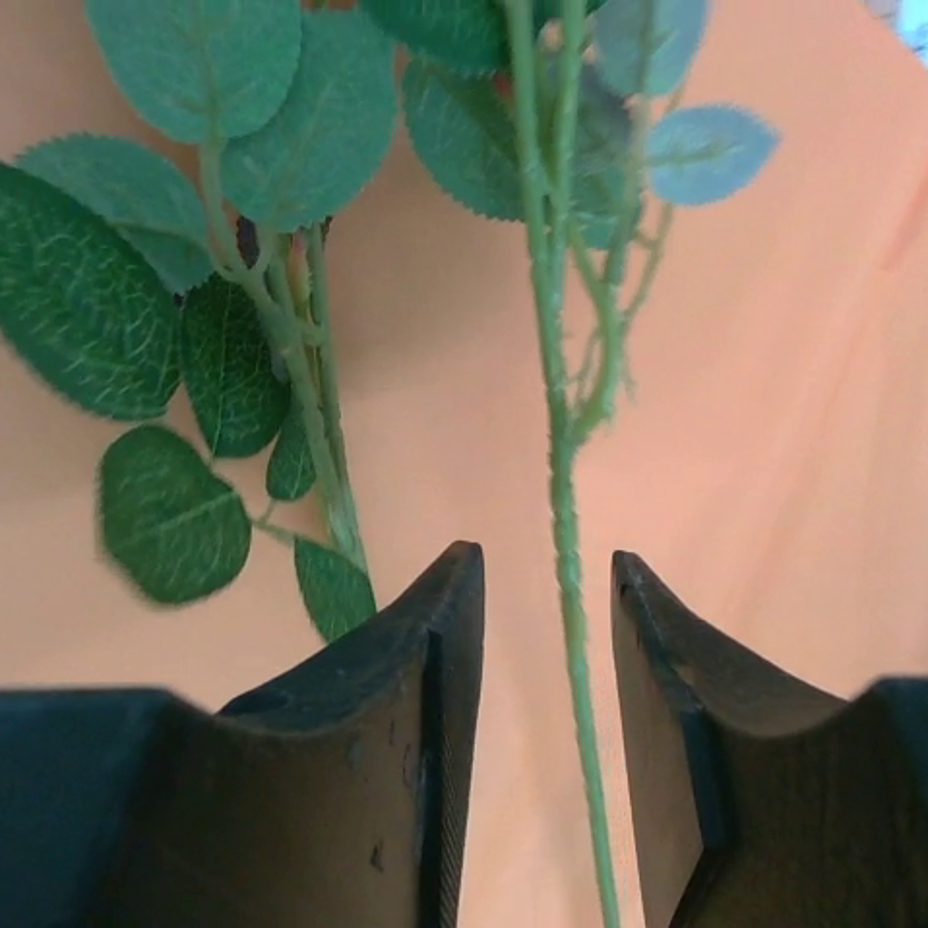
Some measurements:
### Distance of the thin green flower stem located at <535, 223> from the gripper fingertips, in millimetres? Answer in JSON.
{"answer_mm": 64}

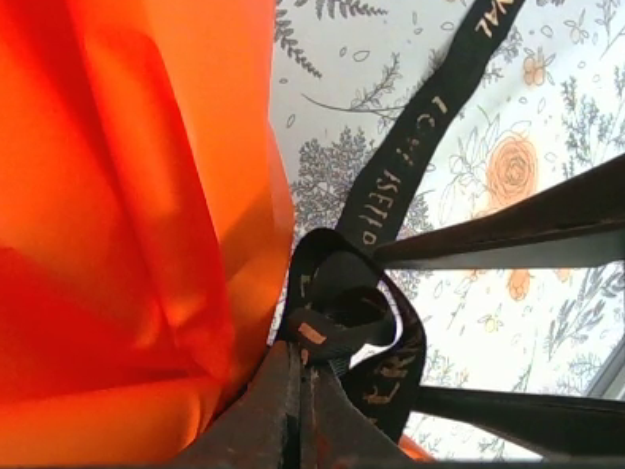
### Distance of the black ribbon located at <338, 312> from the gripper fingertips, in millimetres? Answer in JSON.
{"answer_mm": 26}

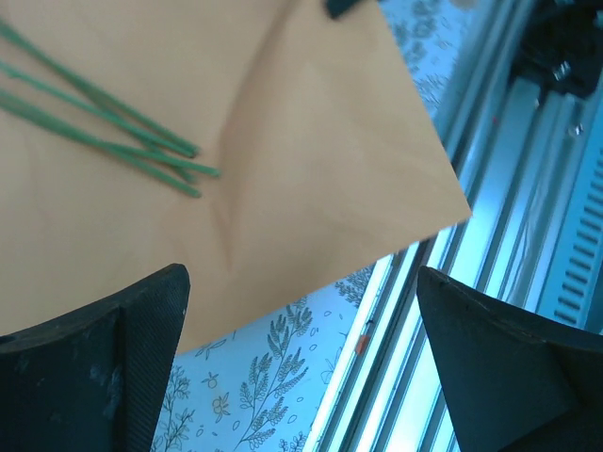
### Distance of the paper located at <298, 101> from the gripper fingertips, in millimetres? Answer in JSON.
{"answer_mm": 182}

